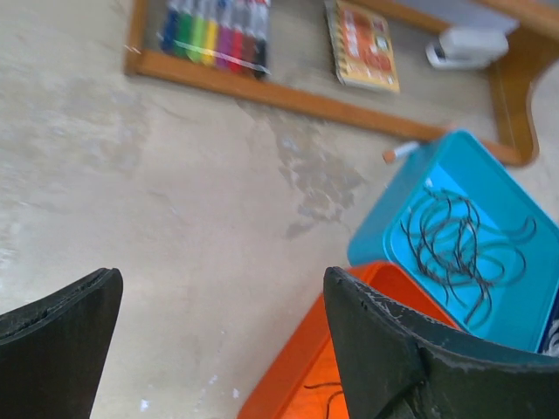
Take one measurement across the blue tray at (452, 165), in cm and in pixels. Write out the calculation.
True span ~ 19.7 cm
Edge pixels: (388, 186), (558, 284)
Apparent span = sqrt((558 - 388)**2 + (284 - 186)**2) = 196 px
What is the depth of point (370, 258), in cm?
33.7
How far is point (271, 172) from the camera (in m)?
0.36
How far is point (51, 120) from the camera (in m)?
0.31
